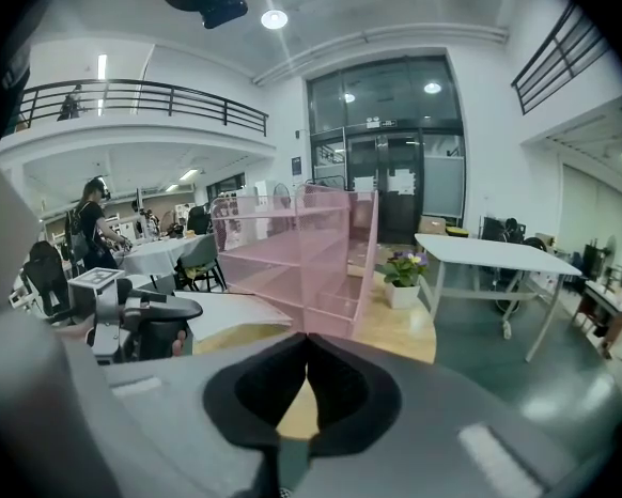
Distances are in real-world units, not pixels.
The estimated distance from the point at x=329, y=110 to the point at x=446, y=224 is 365 cm.
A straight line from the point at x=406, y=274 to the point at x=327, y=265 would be 18 cm long.
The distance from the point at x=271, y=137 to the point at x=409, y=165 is 346 cm.
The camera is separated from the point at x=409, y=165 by 278 cm.
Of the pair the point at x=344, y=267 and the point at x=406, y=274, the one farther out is the point at x=344, y=267.
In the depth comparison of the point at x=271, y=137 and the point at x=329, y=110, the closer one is the point at x=329, y=110.
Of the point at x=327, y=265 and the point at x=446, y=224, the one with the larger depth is the point at x=446, y=224.
